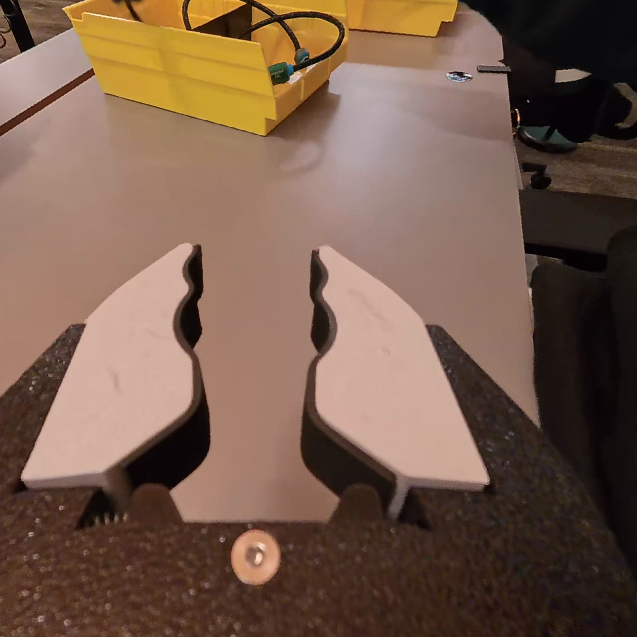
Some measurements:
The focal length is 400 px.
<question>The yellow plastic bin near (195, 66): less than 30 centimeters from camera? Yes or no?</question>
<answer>no</answer>
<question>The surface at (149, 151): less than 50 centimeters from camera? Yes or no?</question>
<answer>yes</answer>
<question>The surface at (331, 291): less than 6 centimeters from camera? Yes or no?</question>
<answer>no</answer>
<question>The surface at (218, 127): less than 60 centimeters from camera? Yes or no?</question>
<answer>yes</answer>
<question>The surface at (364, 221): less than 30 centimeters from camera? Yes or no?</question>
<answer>no</answer>
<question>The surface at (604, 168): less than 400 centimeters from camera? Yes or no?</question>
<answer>yes</answer>
